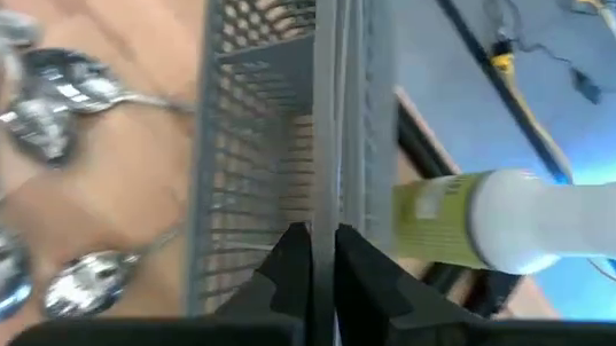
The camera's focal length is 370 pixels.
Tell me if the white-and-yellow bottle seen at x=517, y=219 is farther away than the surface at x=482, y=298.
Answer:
no
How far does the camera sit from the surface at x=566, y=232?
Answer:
20.8 centimetres
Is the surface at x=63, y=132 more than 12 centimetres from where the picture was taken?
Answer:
yes
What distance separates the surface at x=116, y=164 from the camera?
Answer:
22.6 centimetres
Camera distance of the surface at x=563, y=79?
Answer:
146.4 centimetres
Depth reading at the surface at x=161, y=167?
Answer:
23.7 centimetres
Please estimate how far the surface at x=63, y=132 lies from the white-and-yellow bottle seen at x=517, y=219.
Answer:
27.1 centimetres
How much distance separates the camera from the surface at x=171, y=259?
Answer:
23.6 centimetres
